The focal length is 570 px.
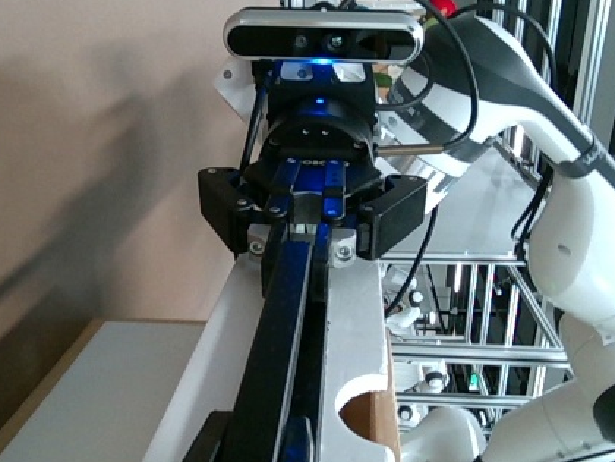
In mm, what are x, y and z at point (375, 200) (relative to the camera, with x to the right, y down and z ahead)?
(34, -15, 284)

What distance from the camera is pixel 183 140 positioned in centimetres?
62.5

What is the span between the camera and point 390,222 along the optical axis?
280mm

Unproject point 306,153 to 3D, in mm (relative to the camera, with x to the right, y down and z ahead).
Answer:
(-1, -42, 308)

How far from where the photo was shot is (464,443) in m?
0.871

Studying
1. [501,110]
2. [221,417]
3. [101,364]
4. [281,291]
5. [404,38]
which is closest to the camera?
[221,417]

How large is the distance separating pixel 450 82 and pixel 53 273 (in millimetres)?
333

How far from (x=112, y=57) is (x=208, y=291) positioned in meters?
0.394

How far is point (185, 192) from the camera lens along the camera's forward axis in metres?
0.638

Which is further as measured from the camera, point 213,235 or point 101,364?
point 213,235

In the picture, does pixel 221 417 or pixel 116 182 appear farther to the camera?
pixel 116 182

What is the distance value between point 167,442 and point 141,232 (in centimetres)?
37.2

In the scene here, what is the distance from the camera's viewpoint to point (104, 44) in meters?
0.417

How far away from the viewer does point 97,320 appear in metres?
0.416

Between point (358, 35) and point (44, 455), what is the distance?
0.894ft

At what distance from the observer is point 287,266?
20.9cm

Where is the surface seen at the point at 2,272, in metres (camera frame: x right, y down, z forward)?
(-0.167, 0.022, 0.303)

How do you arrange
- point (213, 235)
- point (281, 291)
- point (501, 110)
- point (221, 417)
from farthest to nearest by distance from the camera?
point (213, 235)
point (501, 110)
point (281, 291)
point (221, 417)

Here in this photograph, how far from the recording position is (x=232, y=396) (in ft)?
0.586

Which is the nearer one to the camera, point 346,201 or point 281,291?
point 281,291

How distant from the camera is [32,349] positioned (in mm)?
339

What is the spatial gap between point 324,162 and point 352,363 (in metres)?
0.134

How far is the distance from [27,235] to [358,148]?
19.8cm
